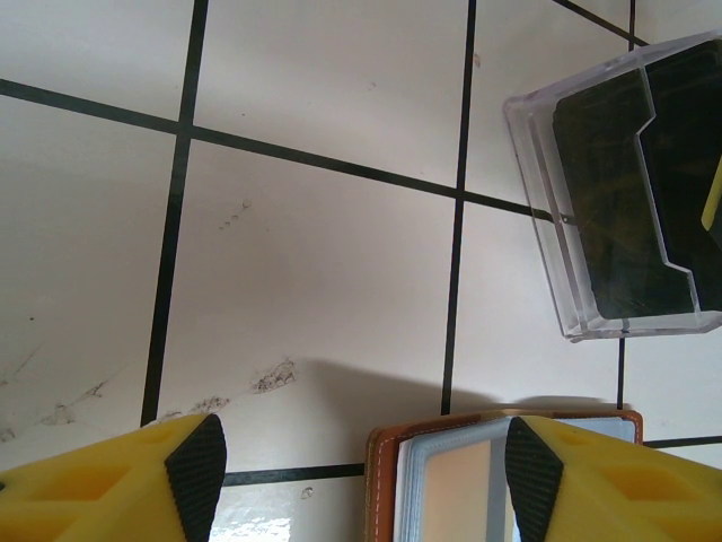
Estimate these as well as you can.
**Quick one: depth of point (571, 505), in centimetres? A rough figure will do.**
The depth is 7 cm.

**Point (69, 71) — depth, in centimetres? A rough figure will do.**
The depth is 12 cm.

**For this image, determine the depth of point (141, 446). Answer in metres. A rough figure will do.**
The depth is 0.08 m.

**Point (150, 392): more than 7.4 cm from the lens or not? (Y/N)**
Y

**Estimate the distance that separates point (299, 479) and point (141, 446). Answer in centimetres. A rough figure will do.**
Around 8 cm.

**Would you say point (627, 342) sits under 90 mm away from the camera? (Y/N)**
N

